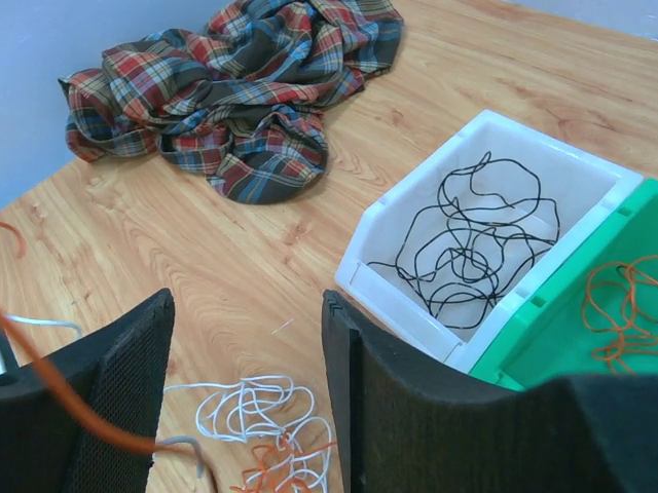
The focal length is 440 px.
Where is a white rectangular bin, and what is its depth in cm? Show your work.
Pixel: (586, 184)
Opposite edges: (419, 166), (544, 280)
Size in pixels = sqrt((544 - 419)**2 + (280 - 166)**2) = 169 px
True size ~ 12.0 cm
Distance from the camera = focal length * true size / size in pixels = 440 * 12.0 / 169 = 31.2 cm
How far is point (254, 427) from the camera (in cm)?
33.7
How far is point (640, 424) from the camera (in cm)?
3.2
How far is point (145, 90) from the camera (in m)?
0.482
